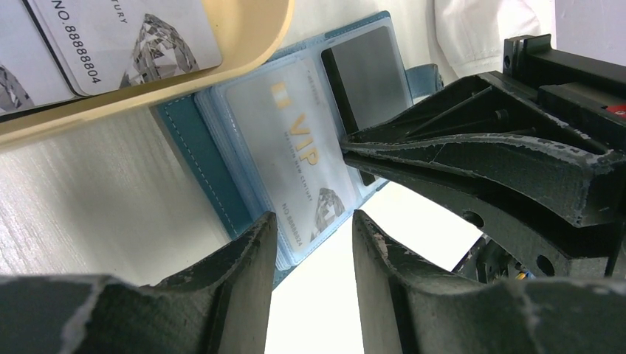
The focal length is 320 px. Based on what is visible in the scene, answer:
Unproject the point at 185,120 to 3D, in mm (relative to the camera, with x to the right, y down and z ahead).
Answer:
(-54, -24, 130)

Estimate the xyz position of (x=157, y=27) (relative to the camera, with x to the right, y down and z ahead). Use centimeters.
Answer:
(-5.8, -5.5, 11.5)

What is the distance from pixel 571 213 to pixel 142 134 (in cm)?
14.9

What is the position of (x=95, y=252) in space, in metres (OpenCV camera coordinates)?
(-0.081, 0.027, 0.116)

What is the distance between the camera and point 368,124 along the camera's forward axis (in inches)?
7.64

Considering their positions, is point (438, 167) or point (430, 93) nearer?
point (438, 167)

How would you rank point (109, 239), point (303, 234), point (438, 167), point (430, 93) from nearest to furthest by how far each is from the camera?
point (109, 239), point (438, 167), point (303, 234), point (430, 93)

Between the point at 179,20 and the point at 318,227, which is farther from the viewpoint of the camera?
the point at 318,227

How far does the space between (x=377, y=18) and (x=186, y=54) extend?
0.431ft

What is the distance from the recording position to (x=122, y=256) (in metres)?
0.12

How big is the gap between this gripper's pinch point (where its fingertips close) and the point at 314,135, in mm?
43

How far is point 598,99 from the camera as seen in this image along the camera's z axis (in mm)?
101

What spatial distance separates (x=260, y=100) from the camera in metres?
0.14

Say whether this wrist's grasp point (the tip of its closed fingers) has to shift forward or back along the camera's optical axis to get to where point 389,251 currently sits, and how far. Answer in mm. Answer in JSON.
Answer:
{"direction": "back", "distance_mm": 55}

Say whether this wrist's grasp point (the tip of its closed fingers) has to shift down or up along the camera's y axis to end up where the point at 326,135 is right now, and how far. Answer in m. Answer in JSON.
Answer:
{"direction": "up", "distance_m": 0.041}

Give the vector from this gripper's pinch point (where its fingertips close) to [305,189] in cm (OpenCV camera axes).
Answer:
(-0.4, -1.3, 1.4)

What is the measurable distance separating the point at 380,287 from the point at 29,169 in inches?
4.56

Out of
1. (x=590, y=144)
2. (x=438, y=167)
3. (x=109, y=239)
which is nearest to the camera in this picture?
(x=590, y=144)

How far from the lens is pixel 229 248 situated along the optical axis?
0.10 meters

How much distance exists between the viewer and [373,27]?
0.644 ft

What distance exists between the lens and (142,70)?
112mm

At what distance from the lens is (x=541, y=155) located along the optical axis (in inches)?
3.80

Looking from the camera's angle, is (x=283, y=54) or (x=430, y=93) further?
(x=430, y=93)

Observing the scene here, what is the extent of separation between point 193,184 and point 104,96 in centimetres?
4.7

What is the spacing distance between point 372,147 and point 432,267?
0.290 feet

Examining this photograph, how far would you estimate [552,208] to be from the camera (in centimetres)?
9.9

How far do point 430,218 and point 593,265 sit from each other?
0.17m
